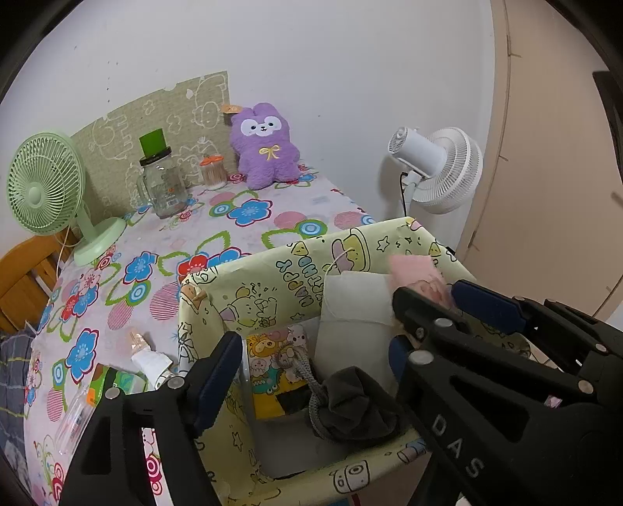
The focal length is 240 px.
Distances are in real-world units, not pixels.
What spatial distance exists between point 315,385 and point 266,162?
0.44m

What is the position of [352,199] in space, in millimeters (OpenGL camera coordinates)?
(132, 247, -781)

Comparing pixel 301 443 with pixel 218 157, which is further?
pixel 218 157

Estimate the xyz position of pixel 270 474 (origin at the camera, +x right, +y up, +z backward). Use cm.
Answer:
(-3.3, -15.4, -13.1)

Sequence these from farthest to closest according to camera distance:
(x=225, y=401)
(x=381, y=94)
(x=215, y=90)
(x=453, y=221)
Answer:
(x=453, y=221)
(x=381, y=94)
(x=215, y=90)
(x=225, y=401)

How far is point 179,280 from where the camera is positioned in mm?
294

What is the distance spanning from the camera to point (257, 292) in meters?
0.18

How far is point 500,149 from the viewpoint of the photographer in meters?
0.71

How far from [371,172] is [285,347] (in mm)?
711

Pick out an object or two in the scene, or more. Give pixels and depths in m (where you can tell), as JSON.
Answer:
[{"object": "purple plush bunny", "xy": [263, 146], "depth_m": 0.442}, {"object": "green desk fan", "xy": [46, 191]}, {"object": "white pack", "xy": [354, 311], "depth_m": 0.161}, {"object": "yellow cartoon-print storage box", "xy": [272, 280], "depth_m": 0.178}, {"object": "small toothpick jar", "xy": [213, 171], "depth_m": 0.473}, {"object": "colourful pouch", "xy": [272, 357], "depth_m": 0.179}]

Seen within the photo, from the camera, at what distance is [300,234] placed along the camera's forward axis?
13.83 inches

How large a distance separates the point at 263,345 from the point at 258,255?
0.07 meters

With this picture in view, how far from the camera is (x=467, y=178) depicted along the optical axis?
49.3 centimetres

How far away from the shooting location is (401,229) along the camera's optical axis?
195 millimetres

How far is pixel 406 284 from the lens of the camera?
13.8 centimetres

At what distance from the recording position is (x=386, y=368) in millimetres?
139

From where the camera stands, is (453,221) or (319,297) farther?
(453,221)

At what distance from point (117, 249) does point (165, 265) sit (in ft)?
0.62
